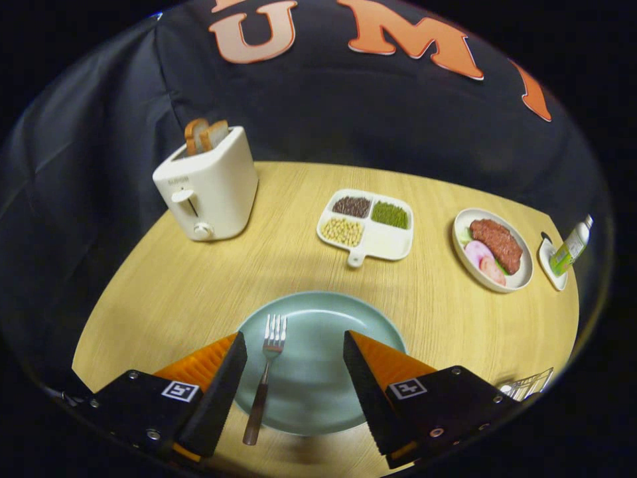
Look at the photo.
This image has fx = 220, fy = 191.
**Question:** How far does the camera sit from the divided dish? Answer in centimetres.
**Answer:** 38.4cm

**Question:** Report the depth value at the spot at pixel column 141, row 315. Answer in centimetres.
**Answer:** 25.4cm

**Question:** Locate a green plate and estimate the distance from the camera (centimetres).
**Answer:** column 322, row 391, 19.5cm

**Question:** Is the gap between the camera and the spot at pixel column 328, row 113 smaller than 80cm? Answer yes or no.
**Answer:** Yes

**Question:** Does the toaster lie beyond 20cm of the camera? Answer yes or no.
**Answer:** Yes

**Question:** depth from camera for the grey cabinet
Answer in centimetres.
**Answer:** Not in frame

